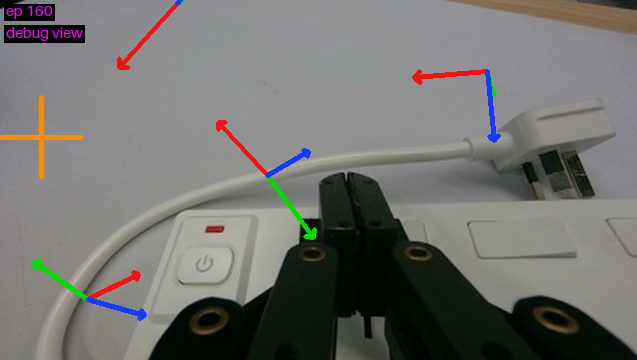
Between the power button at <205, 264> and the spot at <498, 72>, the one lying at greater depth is the spot at <498, 72>.
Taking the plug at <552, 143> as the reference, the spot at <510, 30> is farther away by 12 cm.
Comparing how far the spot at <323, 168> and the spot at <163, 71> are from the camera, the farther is the spot at <163, 71>.
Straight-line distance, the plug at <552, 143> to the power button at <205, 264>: 13 cm.
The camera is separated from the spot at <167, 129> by 20 cm.
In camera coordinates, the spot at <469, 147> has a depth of 14 cm.
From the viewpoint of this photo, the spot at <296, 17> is 29 cm away.
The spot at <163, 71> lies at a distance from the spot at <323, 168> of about 18 cm.
